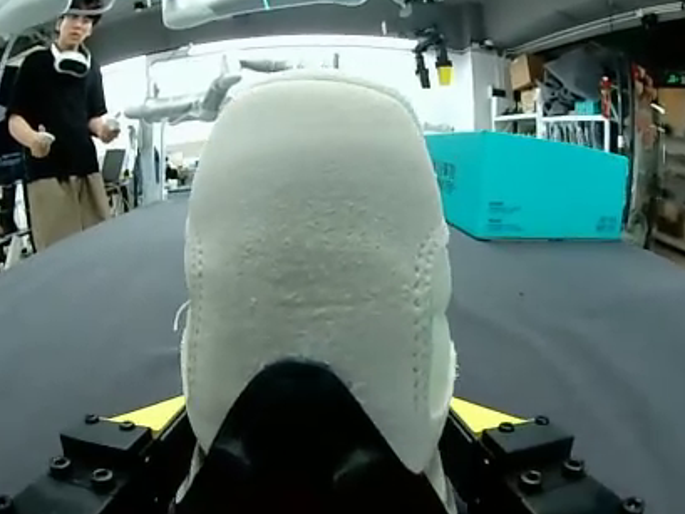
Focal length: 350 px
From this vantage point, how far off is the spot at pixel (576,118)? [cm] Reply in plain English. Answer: The spot at pixel (576,118) has a depth from the camera of 270.0 cm.
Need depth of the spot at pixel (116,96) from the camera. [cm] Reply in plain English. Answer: In camera coordinates, the spot at pixel (116,96) has a depth of 390.0 cm.
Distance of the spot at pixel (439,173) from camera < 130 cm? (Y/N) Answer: Y
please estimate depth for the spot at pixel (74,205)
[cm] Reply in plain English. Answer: From where the picture was taken, the spot at pixel (74,205) is about 105.1 cm away.
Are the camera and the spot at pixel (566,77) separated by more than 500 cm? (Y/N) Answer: N
